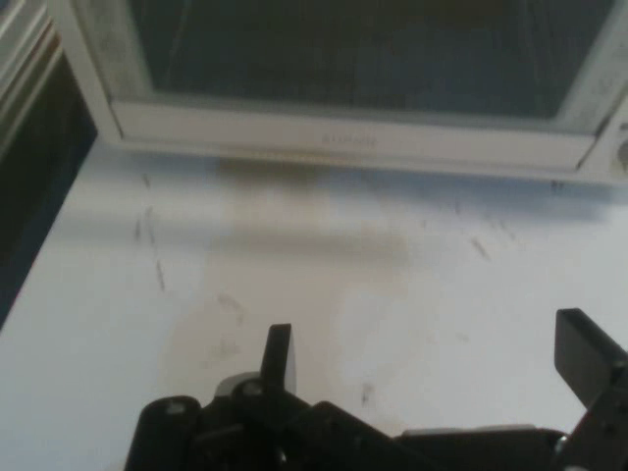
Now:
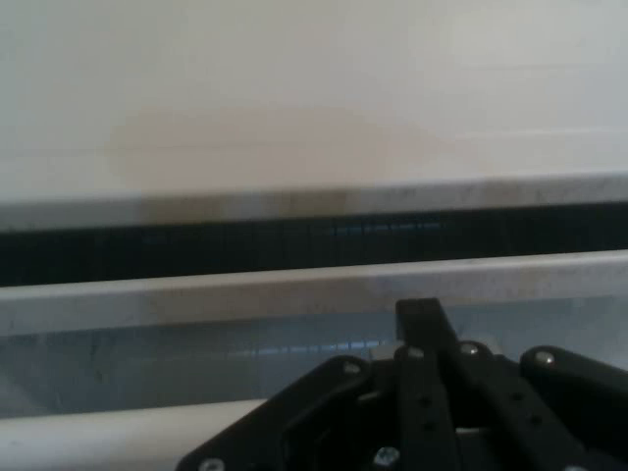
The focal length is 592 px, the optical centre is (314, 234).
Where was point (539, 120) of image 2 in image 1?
out of view
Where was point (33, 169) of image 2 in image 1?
out of view
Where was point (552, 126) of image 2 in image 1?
out of view
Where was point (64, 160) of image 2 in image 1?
out of view
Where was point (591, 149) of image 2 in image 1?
out of view
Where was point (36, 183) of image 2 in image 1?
out of view
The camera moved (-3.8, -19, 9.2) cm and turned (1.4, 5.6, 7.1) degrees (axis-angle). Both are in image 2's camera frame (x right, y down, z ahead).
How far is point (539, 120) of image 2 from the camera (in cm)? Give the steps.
In image 1: out of view, so can't triangulate
Depth by eye ~ 21.7 cm
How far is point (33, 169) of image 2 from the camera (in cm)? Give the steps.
In image 1: out of view, so can't triangulate
Depth by eye ~ 19.4 cm
